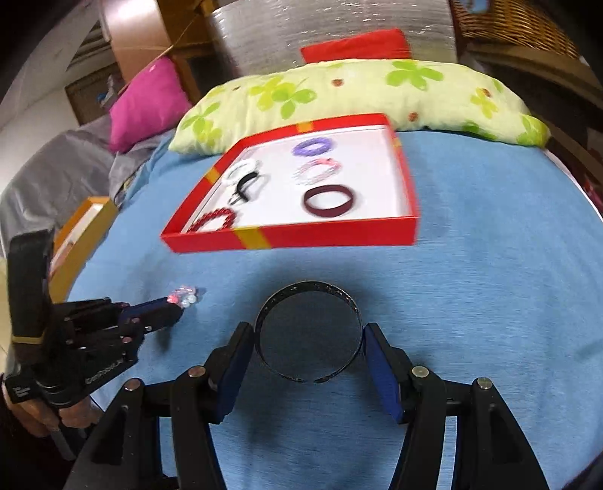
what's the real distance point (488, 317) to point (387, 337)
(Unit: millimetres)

Approx. 76 mm

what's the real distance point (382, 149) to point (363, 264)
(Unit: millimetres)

Approx. 195 mm

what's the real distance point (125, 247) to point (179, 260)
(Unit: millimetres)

Approx. 185 mm

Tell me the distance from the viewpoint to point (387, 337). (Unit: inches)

Approx. 5.3 in

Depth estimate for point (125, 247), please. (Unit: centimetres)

Approx. 31.4 cm

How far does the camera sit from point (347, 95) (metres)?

Approx. 0.311 m

